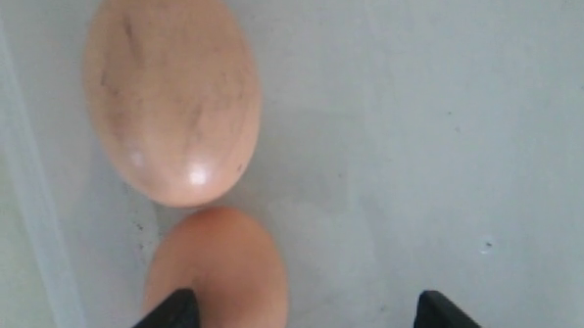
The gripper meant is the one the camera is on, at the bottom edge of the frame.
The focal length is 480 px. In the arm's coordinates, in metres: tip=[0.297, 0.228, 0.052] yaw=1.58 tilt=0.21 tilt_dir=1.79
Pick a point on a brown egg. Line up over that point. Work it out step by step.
Brown egg: pixel (219, 254)
Going straight down, the gripper lands at: (276, 238)
Error right in the image: about -0.021 m
Error up in the image: about 0.010 m (measured in the arm's xy plane; from this camera angle, the point appears below the landing spot)
Image right, in the arm's axes = (cos(yaw), sin(yaw)) = (cos(1.58), sin(1.58)) = (-0.009, 1.000)
Image up, in the arm's axes = (-sin(yaw), cos(yaw)) = (-1.000, -0.009)
Move = error right * image right + error up * image up = -0.021 * (-0.009, 1.000) + 0.010 * (-1.000, -0.009) = (-0.010, -0.021) m
Goal = tip + move = (0.297, 0.228) + (-0.010, -0.021) = (0.287, 0.207) m
Length of the move = sqrt((-0.010)^2 + (-0.021)^2) = 0.023 m
Lined up before the move (within 0.02 m)? 0.023 >= 0.02, so no
